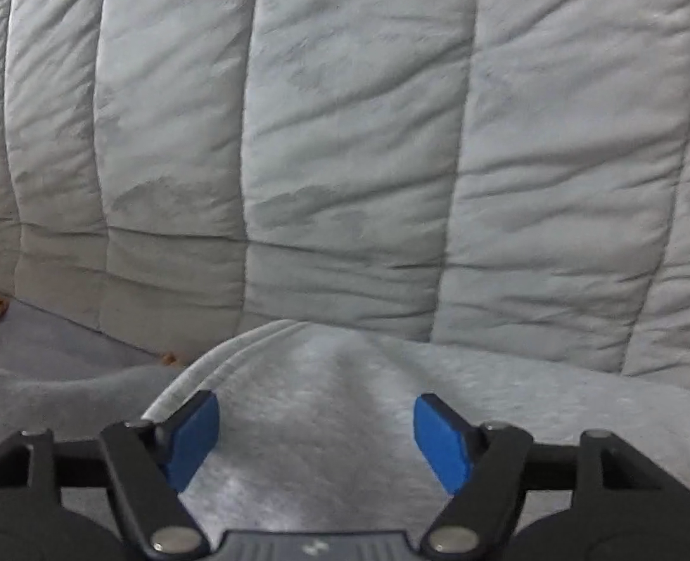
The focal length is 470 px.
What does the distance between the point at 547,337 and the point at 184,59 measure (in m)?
0.313

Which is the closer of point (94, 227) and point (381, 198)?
point (381, 198)

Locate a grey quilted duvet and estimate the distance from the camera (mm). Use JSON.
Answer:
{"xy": [351, 97], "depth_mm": 275}

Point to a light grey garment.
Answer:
(320,369)

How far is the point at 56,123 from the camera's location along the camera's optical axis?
352 mm

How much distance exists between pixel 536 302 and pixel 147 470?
26.1 centimetres

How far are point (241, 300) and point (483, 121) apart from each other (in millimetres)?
219

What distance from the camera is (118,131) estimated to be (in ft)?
1.099

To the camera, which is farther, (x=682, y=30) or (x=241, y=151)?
(x=241, y=151)

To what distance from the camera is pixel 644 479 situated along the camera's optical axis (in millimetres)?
72

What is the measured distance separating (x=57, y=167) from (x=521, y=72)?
0.390 meters

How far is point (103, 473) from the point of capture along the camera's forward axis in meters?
0.080

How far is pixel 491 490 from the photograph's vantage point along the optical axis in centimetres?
7.4

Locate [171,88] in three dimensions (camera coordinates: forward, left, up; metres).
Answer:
(0.308, 0.124, 0.141)

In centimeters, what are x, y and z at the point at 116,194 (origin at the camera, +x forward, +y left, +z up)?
(36.0, 19.0, 7.3)

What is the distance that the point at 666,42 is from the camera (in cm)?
20.1

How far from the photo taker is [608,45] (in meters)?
0.215

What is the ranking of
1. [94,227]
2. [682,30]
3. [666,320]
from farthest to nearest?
[94,227] → [666,320] → [682,30]

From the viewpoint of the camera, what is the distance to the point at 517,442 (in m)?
0.092
